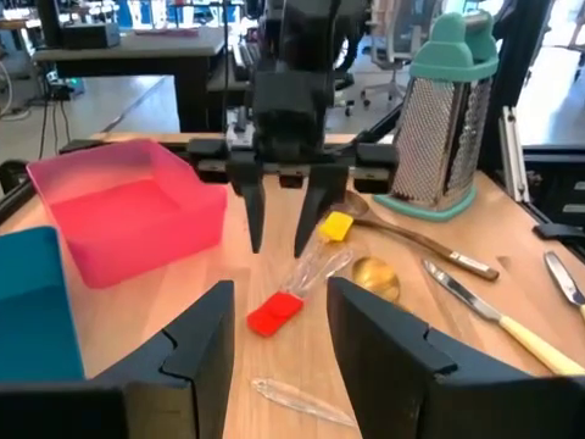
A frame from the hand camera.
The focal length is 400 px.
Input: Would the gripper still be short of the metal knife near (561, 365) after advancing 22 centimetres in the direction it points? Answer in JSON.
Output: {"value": false}
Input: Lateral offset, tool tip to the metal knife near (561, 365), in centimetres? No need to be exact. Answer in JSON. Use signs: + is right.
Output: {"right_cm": 24}
